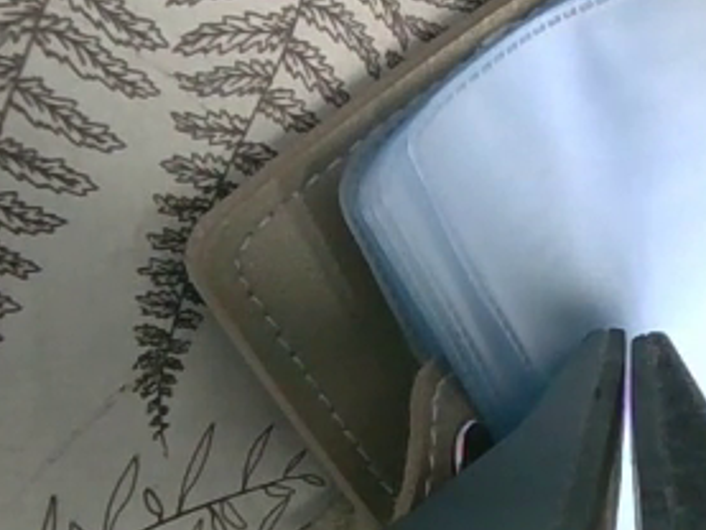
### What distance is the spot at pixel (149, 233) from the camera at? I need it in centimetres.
11.4 centimetres

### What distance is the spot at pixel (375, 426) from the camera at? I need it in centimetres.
13.2 centimetres

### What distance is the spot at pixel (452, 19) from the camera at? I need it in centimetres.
12.6 centimetres

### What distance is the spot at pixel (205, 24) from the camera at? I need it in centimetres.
11.1 centimetres

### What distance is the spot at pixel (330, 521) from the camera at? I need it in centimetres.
13.7 centimetres

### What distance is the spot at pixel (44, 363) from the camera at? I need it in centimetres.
11.3 centimetres

